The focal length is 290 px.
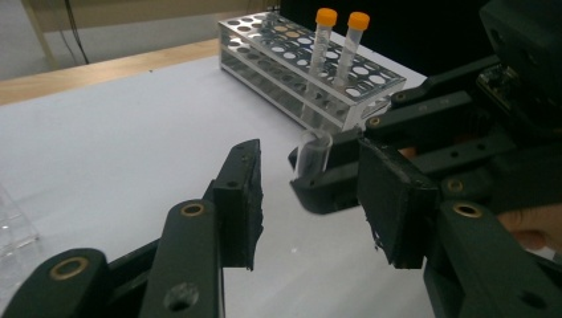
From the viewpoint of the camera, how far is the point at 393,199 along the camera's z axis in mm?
76

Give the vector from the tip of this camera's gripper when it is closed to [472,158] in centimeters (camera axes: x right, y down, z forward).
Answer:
(6.6, -0.2, 0.1)

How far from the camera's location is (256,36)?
1.236 ft

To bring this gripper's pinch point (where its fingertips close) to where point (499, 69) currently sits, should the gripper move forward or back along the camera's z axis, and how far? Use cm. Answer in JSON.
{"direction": "forward", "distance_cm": 2.3}

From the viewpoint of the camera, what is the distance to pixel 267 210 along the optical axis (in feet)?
0.879

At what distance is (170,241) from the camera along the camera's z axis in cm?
6.2

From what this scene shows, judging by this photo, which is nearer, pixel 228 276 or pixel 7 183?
pixel 228 276

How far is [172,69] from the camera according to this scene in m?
0.431

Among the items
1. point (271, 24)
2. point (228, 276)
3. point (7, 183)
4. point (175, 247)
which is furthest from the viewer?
point (271, 24)

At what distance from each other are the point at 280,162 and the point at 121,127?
0.186 metres

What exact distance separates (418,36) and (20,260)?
1128mm

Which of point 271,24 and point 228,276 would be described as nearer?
point 228,276

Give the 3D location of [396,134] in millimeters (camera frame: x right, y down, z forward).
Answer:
(61, -13, 151)

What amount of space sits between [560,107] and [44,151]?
1.273ft

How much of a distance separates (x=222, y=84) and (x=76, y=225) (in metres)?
0.259

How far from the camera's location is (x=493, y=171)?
10.3 centimetres

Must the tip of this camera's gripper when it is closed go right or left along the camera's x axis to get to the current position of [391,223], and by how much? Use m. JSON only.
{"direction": "right", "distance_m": 0.020}

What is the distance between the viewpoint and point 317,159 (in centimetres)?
13.8

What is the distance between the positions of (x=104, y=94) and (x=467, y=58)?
0.984 meters

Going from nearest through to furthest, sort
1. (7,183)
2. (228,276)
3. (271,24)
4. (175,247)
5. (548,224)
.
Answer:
(175,247) < (548,224) < (228,276) < (7,183) < (271,24)

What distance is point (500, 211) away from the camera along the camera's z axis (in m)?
0.104

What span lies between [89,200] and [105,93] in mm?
177

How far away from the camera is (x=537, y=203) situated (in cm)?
10.3

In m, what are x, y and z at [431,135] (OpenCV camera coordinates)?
(0.078, -0.012, 0.148)

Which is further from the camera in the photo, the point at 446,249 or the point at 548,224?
the point at 548,224

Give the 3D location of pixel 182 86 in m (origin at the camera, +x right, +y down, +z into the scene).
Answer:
(-0.137, -0.101, 0.400)

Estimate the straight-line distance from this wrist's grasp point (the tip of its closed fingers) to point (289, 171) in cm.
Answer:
19.5
